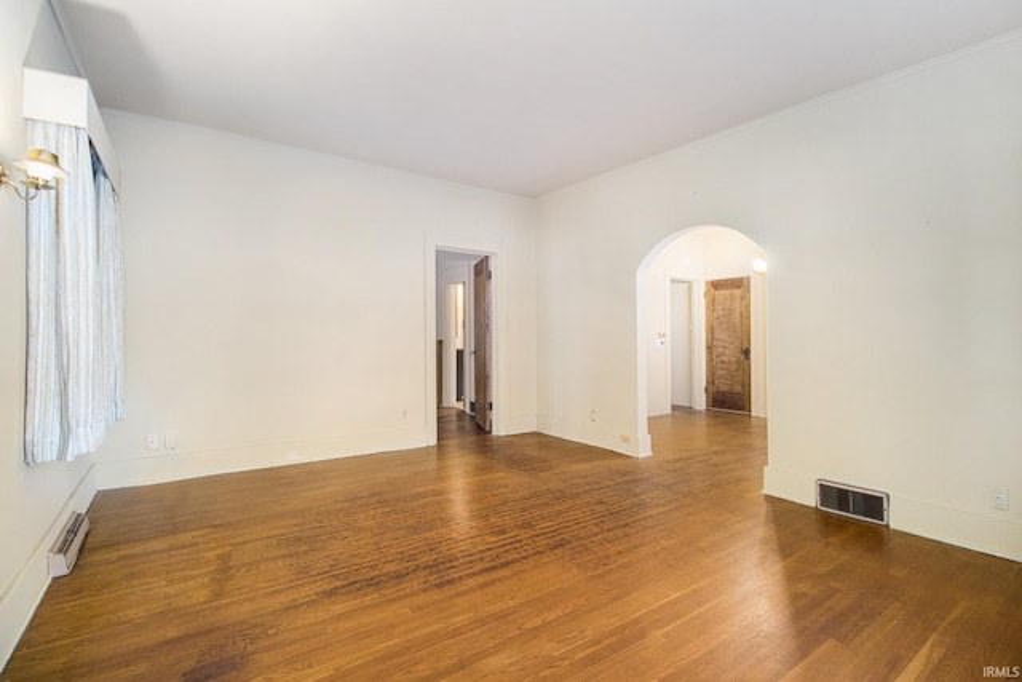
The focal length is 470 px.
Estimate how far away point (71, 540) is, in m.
2.51
